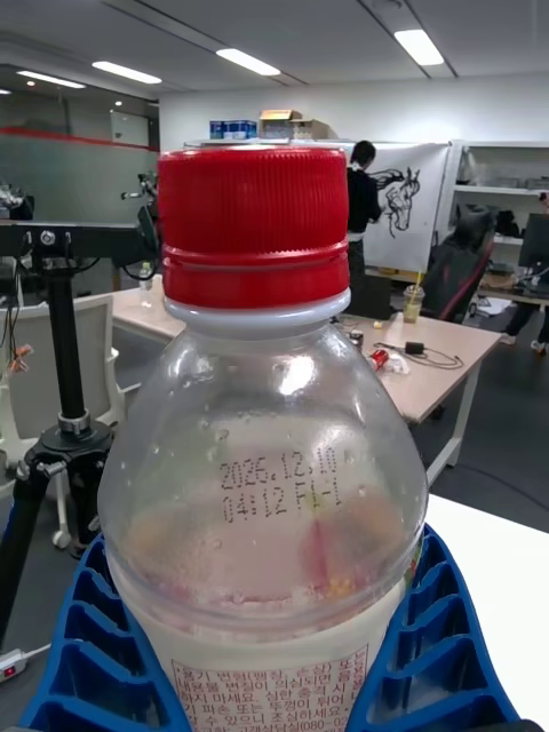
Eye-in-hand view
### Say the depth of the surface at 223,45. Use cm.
Roughly 521.8 centimetres.

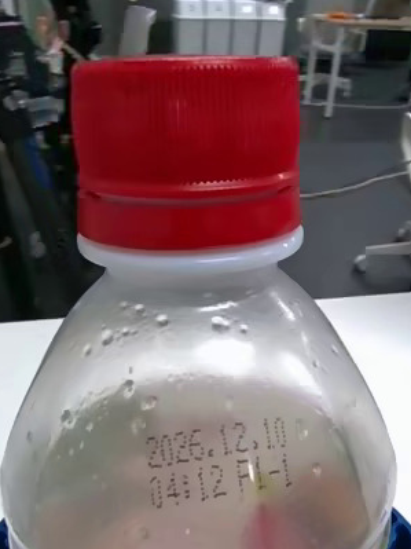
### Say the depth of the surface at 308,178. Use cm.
Roughly 347.4 centimetres.

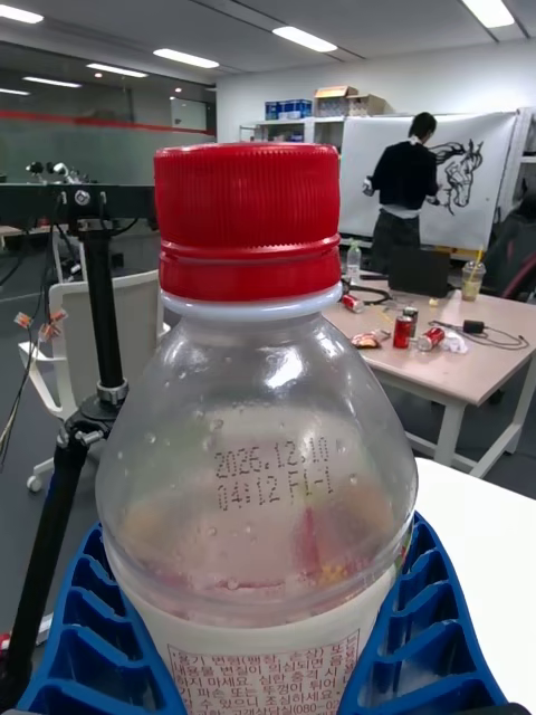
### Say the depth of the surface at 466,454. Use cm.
Roughly 216.7 centimetres.

